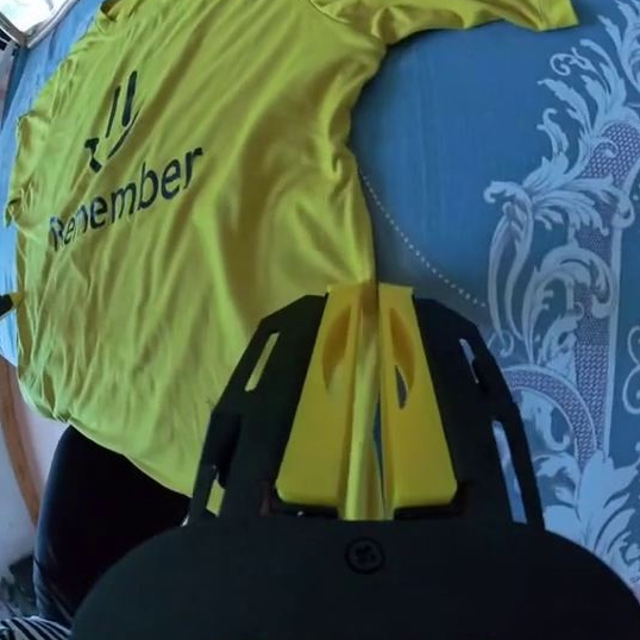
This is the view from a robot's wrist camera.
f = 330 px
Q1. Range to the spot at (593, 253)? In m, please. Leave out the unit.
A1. 0.156

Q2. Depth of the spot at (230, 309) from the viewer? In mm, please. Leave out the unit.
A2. 258

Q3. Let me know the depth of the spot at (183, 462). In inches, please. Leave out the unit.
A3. 11.8

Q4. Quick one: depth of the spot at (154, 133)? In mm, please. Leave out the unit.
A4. 322

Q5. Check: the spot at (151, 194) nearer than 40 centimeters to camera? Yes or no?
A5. yes

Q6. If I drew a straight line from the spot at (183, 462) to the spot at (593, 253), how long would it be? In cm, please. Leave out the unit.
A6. 37.9

